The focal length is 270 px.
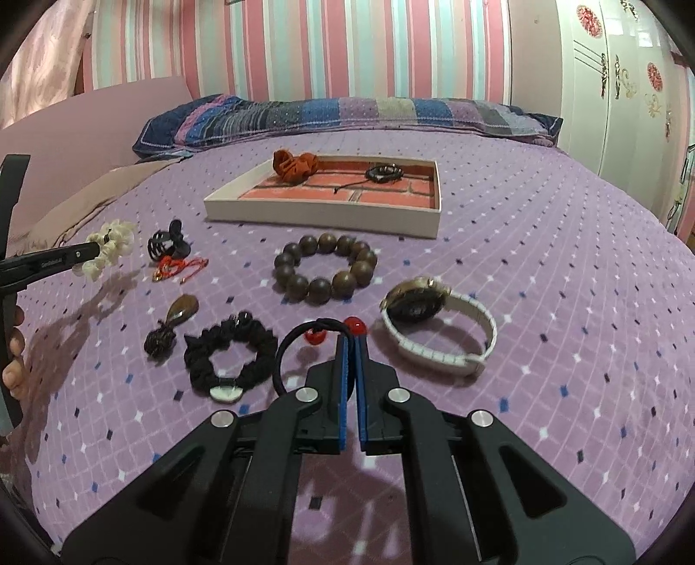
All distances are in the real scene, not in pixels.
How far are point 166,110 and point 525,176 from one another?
1868 mm

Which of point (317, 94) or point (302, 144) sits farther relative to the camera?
point (317, 94)

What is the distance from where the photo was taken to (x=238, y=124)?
1017 mm

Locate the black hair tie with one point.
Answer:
(304, 343)

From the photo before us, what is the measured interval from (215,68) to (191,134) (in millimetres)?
803

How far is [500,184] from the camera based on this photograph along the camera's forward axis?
453mm

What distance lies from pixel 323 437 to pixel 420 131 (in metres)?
1.164

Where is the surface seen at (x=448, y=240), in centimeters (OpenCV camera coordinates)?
(11.6, -4.1, 28.9)

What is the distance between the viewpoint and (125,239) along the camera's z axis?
7.88 inches

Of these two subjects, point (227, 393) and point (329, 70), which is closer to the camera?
point (227, 393)

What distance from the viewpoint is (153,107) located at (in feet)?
3.446

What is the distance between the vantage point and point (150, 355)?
0.553 feet

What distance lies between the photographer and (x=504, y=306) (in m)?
0.197

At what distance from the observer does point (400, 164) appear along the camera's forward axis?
0.471 m

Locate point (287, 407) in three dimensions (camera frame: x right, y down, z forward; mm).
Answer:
(-18, 39, 72)

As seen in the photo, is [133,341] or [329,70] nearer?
[133,341]

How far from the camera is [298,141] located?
2.853 feet

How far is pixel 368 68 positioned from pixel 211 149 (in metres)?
1.104
